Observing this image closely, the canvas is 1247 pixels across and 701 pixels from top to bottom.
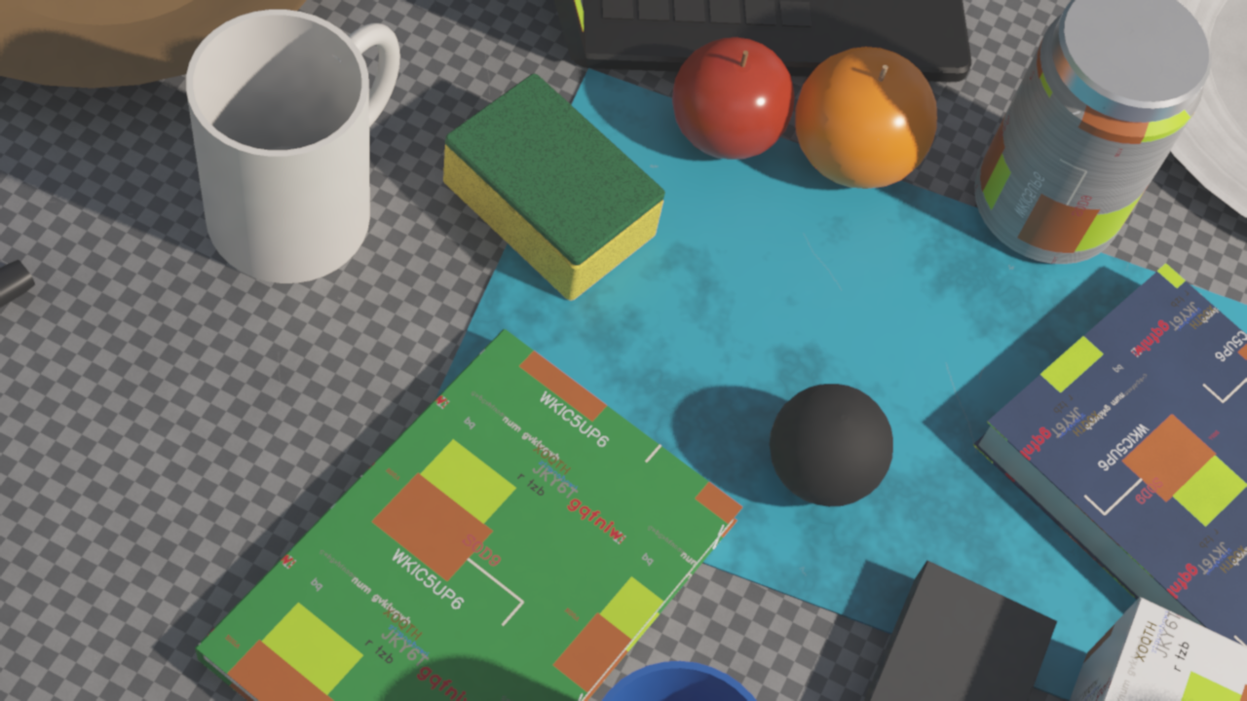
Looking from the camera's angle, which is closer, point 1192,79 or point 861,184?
point 1192,79

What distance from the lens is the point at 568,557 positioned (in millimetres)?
861

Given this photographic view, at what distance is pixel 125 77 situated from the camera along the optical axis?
0.949 m

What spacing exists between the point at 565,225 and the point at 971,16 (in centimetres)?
28.7

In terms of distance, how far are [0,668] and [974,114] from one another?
0.558m

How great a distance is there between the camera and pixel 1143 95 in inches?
34.05

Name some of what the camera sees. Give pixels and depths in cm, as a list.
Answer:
- book (480, 554): 85.7 cm
- mug (284, 107): 93.4 cm

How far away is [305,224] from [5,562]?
20.0cm

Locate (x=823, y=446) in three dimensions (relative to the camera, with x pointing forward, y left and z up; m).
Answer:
(0.861, -0.089, -0.043)

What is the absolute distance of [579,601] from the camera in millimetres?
852

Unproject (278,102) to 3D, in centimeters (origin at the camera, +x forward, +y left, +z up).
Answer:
(93.0, 16.6, 11.9)

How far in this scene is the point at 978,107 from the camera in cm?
102.8

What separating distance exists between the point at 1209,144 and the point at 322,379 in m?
0.478

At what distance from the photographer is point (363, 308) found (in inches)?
36.61

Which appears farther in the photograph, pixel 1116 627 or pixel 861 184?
pixel 861 184

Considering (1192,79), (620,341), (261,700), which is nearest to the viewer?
(261,700)

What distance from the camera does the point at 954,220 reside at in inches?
38.98

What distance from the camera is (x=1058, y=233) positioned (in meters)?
0.953
